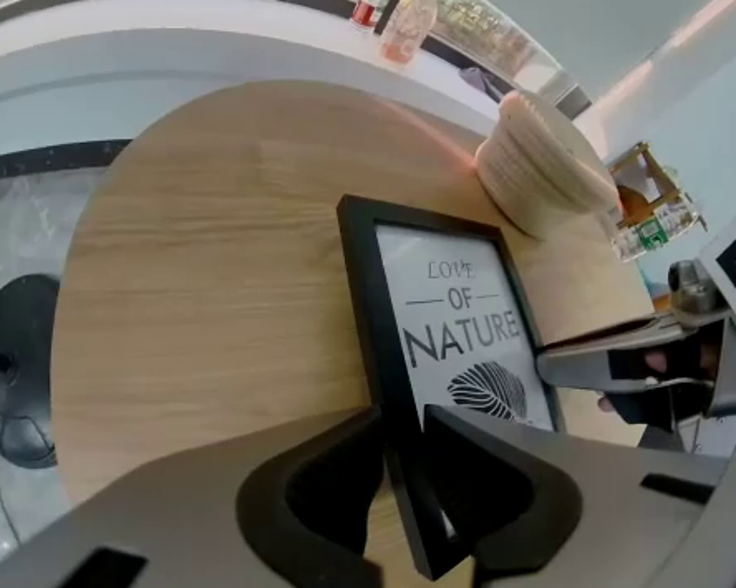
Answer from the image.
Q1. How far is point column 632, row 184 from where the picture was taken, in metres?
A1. 0.861 metres.

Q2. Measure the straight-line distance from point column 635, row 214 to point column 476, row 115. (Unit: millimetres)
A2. Looks like 1136 millimetres.

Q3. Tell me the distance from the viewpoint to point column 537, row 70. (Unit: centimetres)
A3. That's 78.5 centimetres.

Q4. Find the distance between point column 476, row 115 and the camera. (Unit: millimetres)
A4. About 572 millimetres from the camera.

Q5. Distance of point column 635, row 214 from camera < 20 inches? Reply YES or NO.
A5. NO

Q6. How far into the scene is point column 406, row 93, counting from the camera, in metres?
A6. Roughly 0.500 metres.

